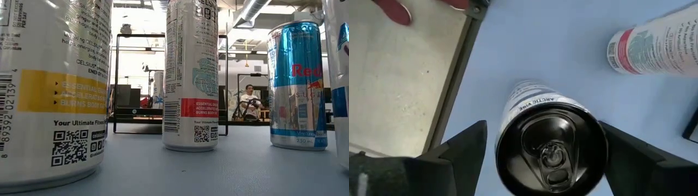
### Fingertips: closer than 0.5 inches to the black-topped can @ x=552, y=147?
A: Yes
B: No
B

